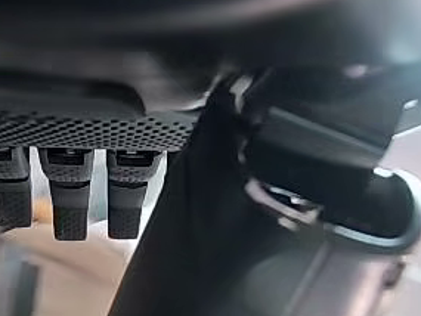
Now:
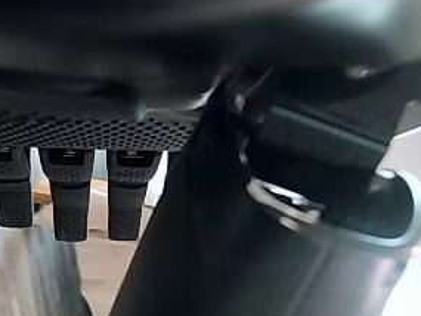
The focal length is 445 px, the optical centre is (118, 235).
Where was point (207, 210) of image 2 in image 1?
on the gripper
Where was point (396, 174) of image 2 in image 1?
on the gripper
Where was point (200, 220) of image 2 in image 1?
on the gripper
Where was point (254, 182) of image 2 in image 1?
on the gripper
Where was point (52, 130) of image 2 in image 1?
on the gripper
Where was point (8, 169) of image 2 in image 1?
on the gripper
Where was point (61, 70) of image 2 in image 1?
on the gripper
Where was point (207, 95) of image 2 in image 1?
on the gripper
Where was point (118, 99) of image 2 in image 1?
on the gripper
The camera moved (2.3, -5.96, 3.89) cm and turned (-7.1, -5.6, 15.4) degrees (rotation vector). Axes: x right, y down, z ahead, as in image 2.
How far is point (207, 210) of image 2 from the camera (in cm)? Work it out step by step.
Match in image 1: it moves with the camera, so can't triangulate
Estimated depth ~ 5.9 cm
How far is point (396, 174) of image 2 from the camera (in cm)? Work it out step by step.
Match in image 1: it moves with the camera, so can't triangulate
Estimated depth ~ 6.4 cm
